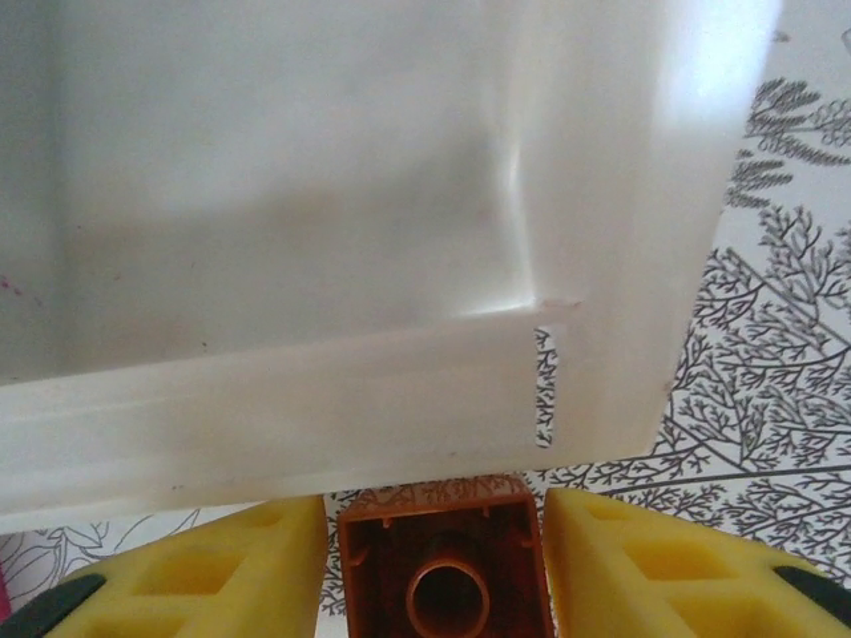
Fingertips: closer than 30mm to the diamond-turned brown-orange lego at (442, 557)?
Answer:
Yep
